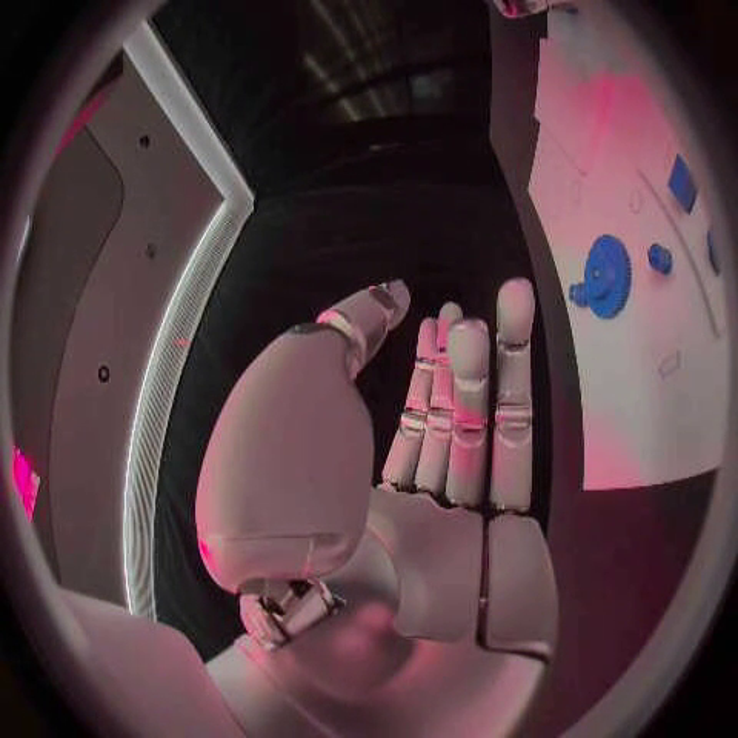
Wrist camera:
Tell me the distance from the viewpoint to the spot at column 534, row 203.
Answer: about 253 millimetres
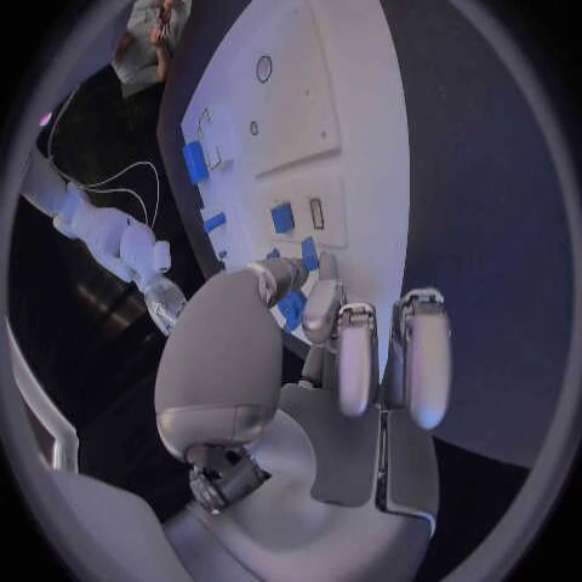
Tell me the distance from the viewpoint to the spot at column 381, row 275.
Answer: about 138 millimetres
